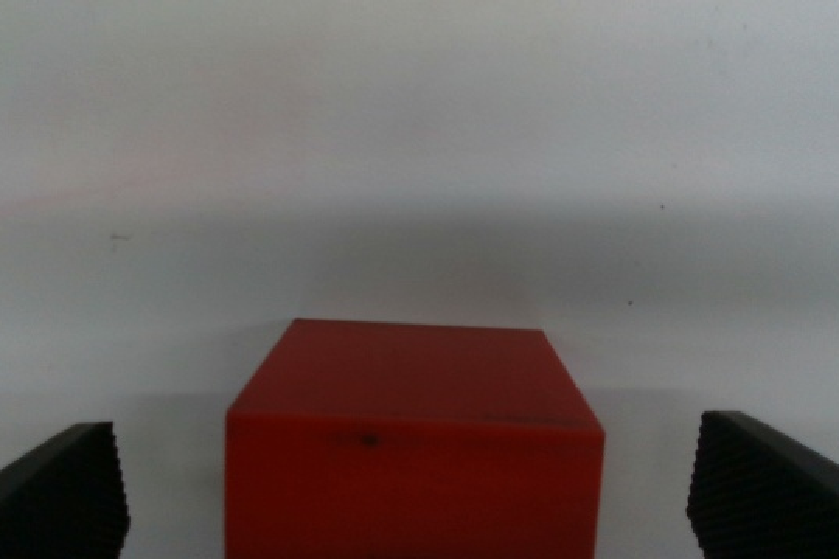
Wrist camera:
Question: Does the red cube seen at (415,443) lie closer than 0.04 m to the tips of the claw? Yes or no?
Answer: yes

